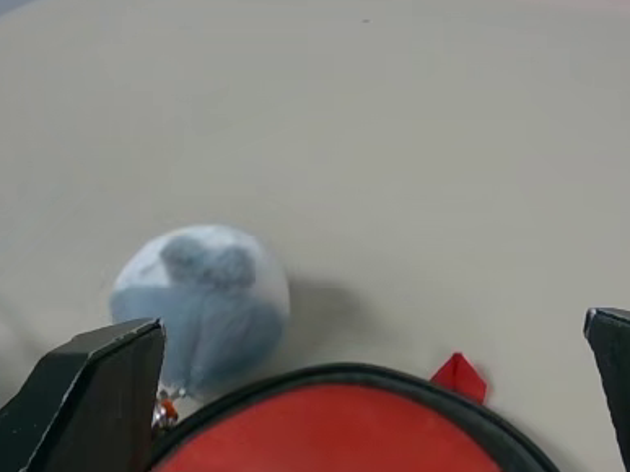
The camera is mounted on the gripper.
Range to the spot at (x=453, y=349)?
It's 28.1 cm away.
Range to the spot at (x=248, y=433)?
It's 24.9 cm away.
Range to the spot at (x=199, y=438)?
It's 25.1 cm away.
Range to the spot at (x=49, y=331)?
It's 32.2 cm away.
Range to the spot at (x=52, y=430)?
It's 6.4 cm away.
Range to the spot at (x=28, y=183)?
It's 43.2 cm away.
